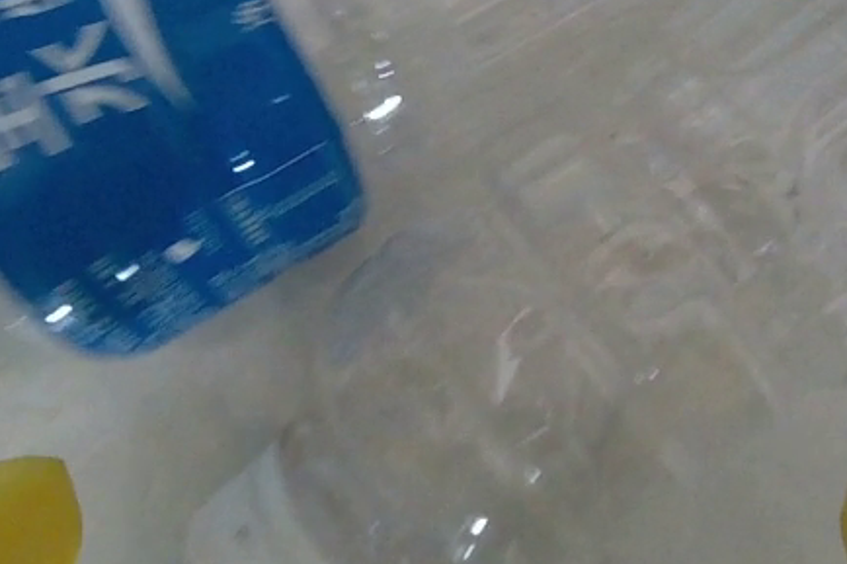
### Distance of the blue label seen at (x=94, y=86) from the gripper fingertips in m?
0.065 meters

